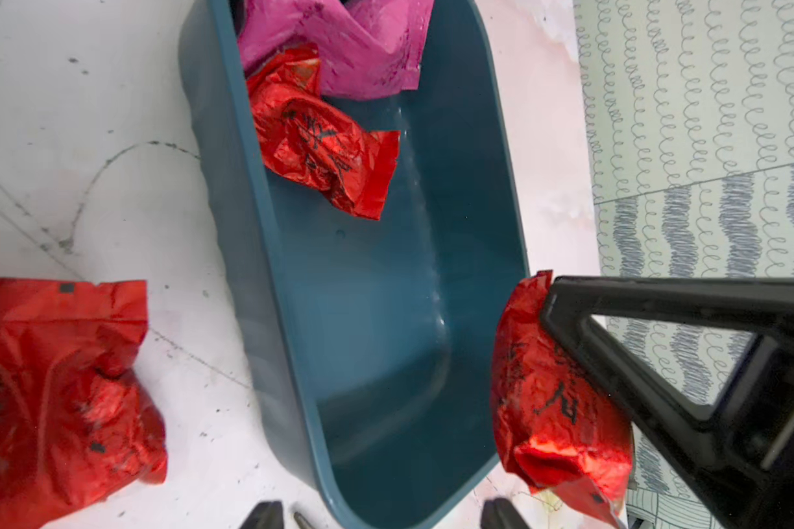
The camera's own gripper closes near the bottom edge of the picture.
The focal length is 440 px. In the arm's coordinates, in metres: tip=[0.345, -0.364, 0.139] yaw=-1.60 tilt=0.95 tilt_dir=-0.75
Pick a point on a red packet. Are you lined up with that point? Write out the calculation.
Red packet: at (561, 430)
Spot straight below the gripper: (184, 450)
Gap right in the image ≈ 0.075 m
Gap up in the image ≈ 0.012 m
Image right, in the arm's axes = (cos(yaw), sin(yaw)) = (cos(-1.60), sin(-1.60)) = (-0.029, -1.000)
Image up, in the arm's axes = (-sin(yaw), cos(yaw)) = (1.000, -0.029)
Move = gap right * image right + gap up * image up = 0.075 * (-0.029, -1.000) + 0.012 * (1.000, -0.029) = (0.010, -0.075) m
Goal = tip + move = (0.345, -0.364) + (0.010, -0.075) = (0.355, -0.439) m
Length of the move = sqrt(0.010^2 + (-0.075)^2) = 0.076 m
Lined up (within 0.02 m)? 0.076 >= 0.02, so no
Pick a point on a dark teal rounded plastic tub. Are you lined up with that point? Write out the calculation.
Dark teal rounded plastic tub: at (366, 303)
Spot straight below the gripper: (184, 450)
Gap right in the image ≈ 0.094 m
Gap up in the image ≈ 0.066 m
Image right, in the arm's axes = (cos(yaw), sin(yaw)) = (cos(-1.60), sin(-1.60)) = (-0.029, -1.000)
Image up, in the arm's axes = (-sin(yaw), cos(yaw)) = (1.000, -0.029)
Move = gap right * image right + gap up * image up = 0.094 * (-0.029, -1.000) + 0.066 * (1.000, -0.029) = (0.063, -0.096) m
Goal = tip + move = (0.345, -0.364) + (0.063, -0.096) = (0.408, -0.460) m
Length of the move = sqrt(0.063^2 + (-0.096)^2) = 0.115 m
Lined up (within 0.02 m)? 0.115 >= 0.02, so no
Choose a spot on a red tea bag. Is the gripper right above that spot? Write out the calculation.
Red tea bag: at (68, 432)
Spot straight below the gripper: (184, 450)
Gap right in the image ≈ -0.046 m
Gap up in the image ≈ 0.014 m
Image right, in the arm's axes = (cos(yaw), sin(yaw)) = (cos(-1.60), sin(-1.60)) = (-0.029, -1.000)
Image up, in the arm's axes = (-sin(yaw), cos(yaw)) = (1.000, -0.029)
Move = gap right * image right + gap up * image up = -0.046 * (-0.029, -1.000) + 0.014 * (1.000, -0.029) = (0.015, 0.046) m
Goal = tip + move = (0.345, -0.364) + (0.015, 0.046) = (0.360, -0.318) m
Length of the move = sqrt(0.015^2 + 0.046^2) = 0.048 m
Lined up (within 0.02 m)? 0.048 >= 0.02, so no
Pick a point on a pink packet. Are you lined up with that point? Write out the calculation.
Pink packet: at (366, 35)
Spot straight below the gripper: (184, 450)
Gap right in the image ≈ 0.037 m
Gap up in the image ≈ 0.162 m
Image right, in the arm's axes = (cos(yaw), sin(yaw)) = (cos(-1.60), sin(-1.60)) = (-0.029, -1.000)
Image up, in the arm's axes = (-sin(yaw), cos(yaw)) = (1.000, -0.029)
Move = gap right * image right + gap up * image up = 0.037 * (-0.029, -1.000) + 0.162 * (1.000, -0.029) = (0.161, -0.042) m
Goal = tip + move = (0.345, -0.364) + (0.161, -0.042) = (0.506, -0.406) m
Length of the move = sqrt(0.161^2 + (-0.042)^2) = 0.166 m
Lined up (within 0.02 m)? 0.166 >= 0.02, so no
